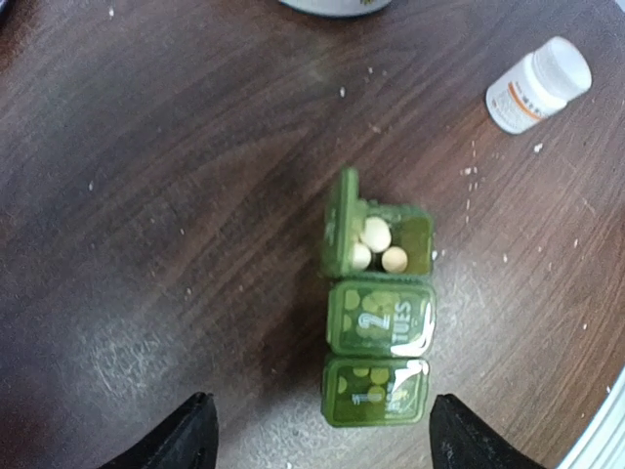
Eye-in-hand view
How far ahead, along the approach direction, is the small white bottle at x=552, y=75 from the gripper fingers?

7.4 cm

Lateral offset, tool tip to the small white bottle at x=552, y=75?

right by 10.6 cm

Is the small white bottle at x=552, y=75 higher or lower than the gripper's aim point in the wrist camera, and by what distance?

up by 11.2 cm

